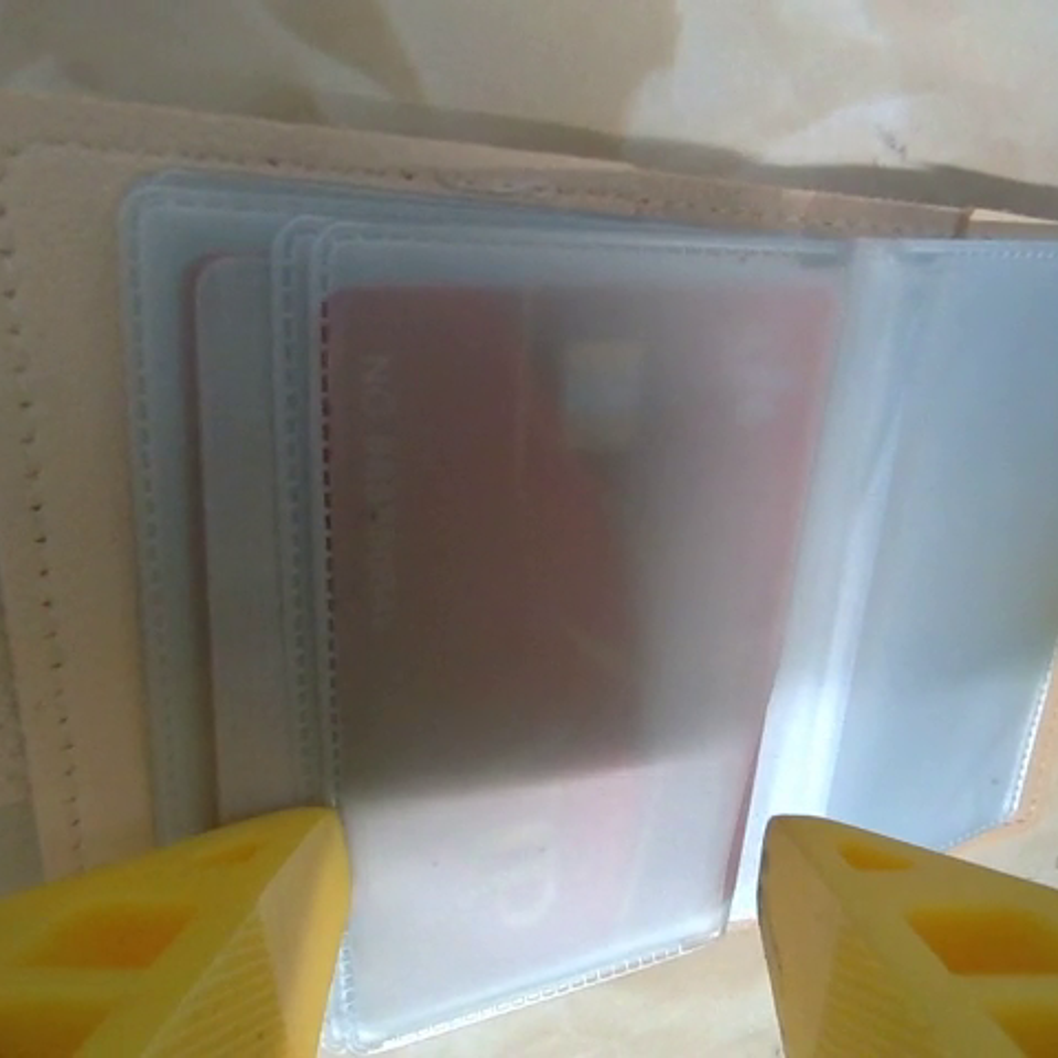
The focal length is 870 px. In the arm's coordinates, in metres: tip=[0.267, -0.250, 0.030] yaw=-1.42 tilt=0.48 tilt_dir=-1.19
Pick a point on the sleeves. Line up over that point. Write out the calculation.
Sleeves: pixel (583, 596)
Spot straight below the gripper: (516, 804)
Offset right in the picture ≈ 0.008 m
Offset up in the picture ≈ 0.025 m
Picture right, in the arm's axes = (cos(yaw), sin(yaw)) = (cos(-1.42), sin(-1.42)) = (0.150, -0.989)
Picture up, in the arm's axes = (-sin(yaw), cos(yaw)) = (0.989, 0.150)
Move = offset right × picture right + offset up × picture up = 0.008 × (0.150, -0.989) + 0.025 × (0.989, 0.150) = (0.026, -0.004) m
Target = tip + move = (0.267, -0.250) + (0.026, -0.004) = (0.293, -0.254) m
Distance to move = √(0.026² + (-0.004)²) = 0.026 m
Already lined up (within 0.02 m)? 0.026 ≥ 0.02, so no
